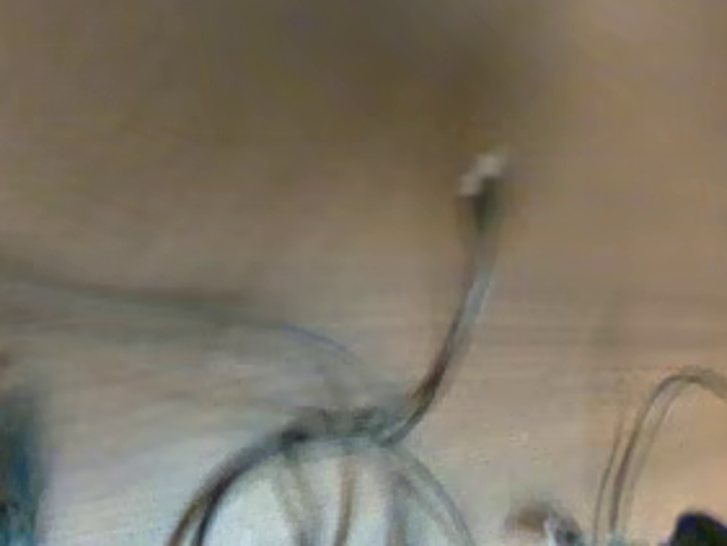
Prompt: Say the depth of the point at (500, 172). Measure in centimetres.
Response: 35.0 centimetres.

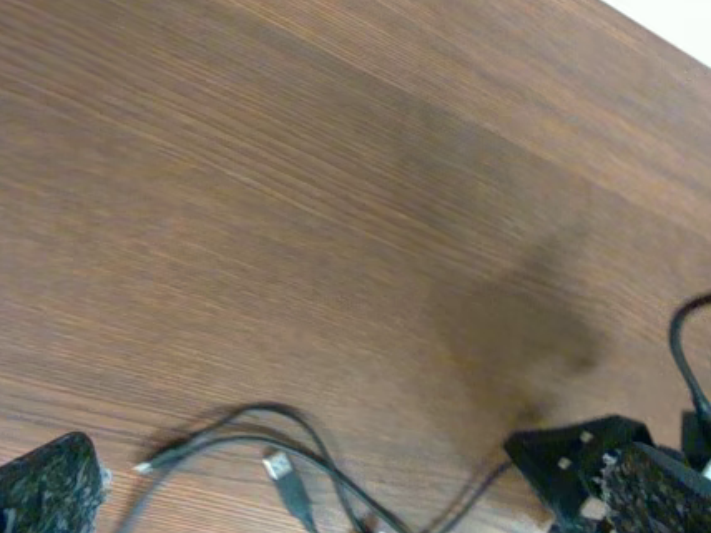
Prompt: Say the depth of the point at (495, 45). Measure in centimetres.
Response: 39.6 centimetres.

